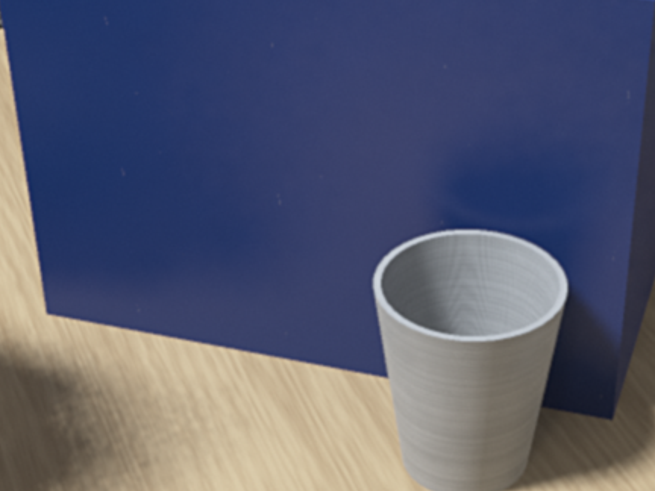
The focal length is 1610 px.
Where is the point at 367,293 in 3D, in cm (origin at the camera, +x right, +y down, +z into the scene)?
(1.9, 2.3, 77.5)

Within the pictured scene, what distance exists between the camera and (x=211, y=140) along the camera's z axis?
75.6 cm

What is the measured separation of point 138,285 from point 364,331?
0.120m

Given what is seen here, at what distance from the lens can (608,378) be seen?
2.476 feet

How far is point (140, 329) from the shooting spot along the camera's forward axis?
2.743ft

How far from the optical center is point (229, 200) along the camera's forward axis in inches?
30.39

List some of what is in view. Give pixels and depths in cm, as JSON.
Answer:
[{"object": "cup", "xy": [467, 381], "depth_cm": 67.6}]

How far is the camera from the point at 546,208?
28.18 inches

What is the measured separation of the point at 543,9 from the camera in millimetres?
665

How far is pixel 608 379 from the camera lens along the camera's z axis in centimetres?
75.5

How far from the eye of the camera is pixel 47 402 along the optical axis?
2.595ft

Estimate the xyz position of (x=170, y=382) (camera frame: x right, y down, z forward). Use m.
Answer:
(-0.077, 0.068, 0.801)
